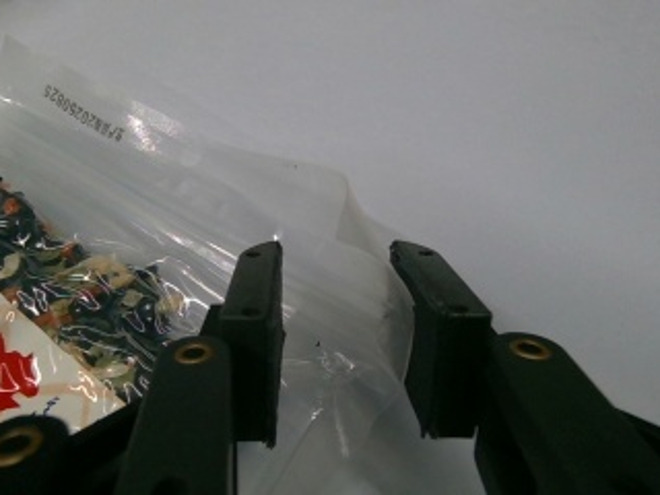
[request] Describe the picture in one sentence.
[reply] A black two-fingered gripper is held open over a clear plastic bag of dark, dried food-like pieces on a plain pale surface.
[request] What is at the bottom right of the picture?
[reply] It is one of the black fingers of the gripper.
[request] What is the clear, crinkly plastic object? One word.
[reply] Bag
[request] Which is farther from the spot the photo was taken from, point (366, 390) or the bag at (17, 279)?
[reply] the bag at (17, 279)
[request] Tell me how far it is between the bag at (17, 279) and point (180, 71).
[reply] around 0.118 m
